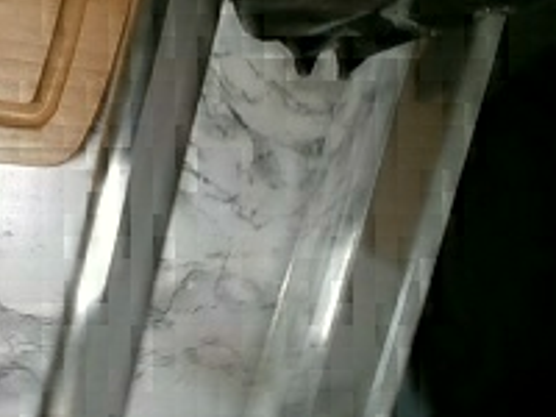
1. Tell me the distance between the camera and point 15,123.
12.6 inches.
2. How far off is point 212,248 from point 15,123?
3.8 inches.
3. How far off is point 301,221 from whoever took this picture?
14.4 inches.
4. Distance between point 45,6 and point 301,221 please
5.3 inches.
5. Give me the range from the camera to point 212,248.
14.1 inches.
6. Work out how far point 31,271 is from point 254,346.
3.9 inches.
